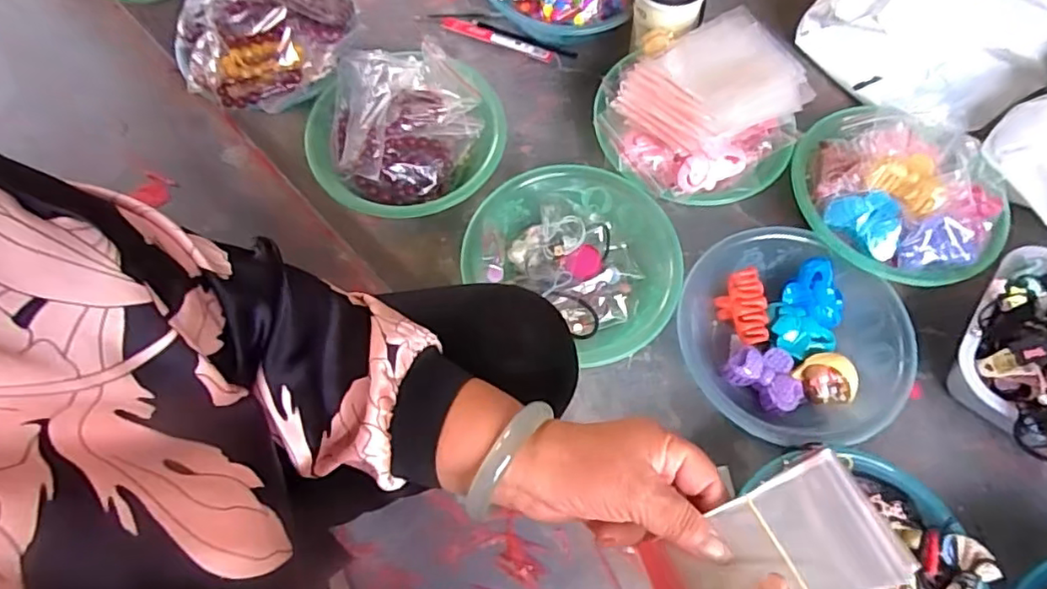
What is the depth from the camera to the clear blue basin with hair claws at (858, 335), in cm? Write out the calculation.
Edge pixels: (677, 336), (916, 336)
Real span parallel to the image plane ≈ 26.4 cm
Span in pixels = 916 - 677 = 239 px
Focal length ≈ 600 px
Depth = focal length * real span / span in pixels = 600 * 26.4 / 239 = 66.3 cm
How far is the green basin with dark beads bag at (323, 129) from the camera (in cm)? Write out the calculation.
Edge pixels: (303, 139), (507, 139)
Real span parallel to the image plane ≈ 25.4 cm
Span in pixels = 507 - 303 = 204 px
Depth = focal length * real span / span in pixels = 600 * 25.4 / 204 = 74.7 cm
